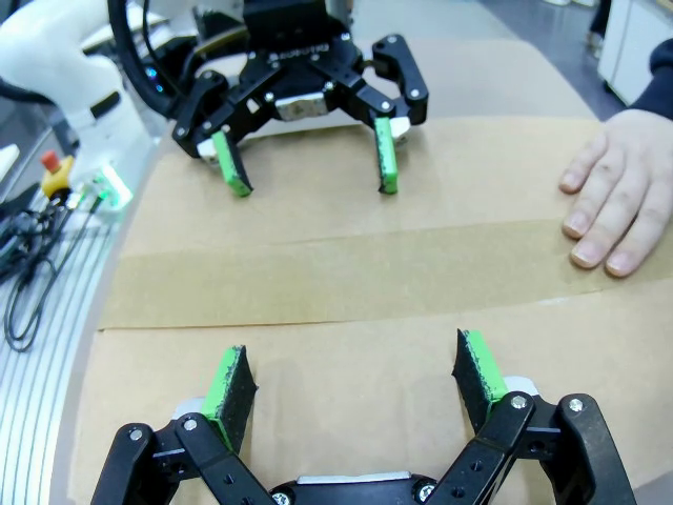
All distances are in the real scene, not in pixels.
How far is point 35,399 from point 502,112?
2.433 feet

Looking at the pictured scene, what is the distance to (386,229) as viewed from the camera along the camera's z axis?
199 millimetres

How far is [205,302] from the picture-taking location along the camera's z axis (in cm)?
18.2

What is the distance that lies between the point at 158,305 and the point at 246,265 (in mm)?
51

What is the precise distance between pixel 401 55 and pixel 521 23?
132.74 inches

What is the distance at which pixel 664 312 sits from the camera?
14.4 centimetres

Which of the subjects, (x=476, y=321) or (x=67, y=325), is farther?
(x=67, y=325)

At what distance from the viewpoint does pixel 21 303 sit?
1.628 feet

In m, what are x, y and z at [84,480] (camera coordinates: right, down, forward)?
(-0.112, 0.098, 0.124)

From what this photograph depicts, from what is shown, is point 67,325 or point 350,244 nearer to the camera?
point 350,244

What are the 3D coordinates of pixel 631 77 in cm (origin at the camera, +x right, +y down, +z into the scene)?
(170.6, -105.8, 156.3)

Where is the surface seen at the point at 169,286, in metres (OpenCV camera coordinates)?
(-0.088, 0.014, 0.190)

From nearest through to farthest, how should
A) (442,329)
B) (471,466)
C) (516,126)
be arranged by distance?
(471,466) < (442,329) < (516,126)

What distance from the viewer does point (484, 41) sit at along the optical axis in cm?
57.6

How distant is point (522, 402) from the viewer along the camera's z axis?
0.094 m

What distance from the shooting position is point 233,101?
0.712 feet

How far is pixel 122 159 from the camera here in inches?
20.97

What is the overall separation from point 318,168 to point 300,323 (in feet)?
0.348

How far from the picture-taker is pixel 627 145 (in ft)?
0.586

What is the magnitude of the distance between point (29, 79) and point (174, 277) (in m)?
0.422

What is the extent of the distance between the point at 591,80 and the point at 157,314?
2.772 metres

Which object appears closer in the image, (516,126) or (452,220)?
(452,220)

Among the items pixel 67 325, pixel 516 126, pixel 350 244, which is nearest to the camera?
pixel 350 244
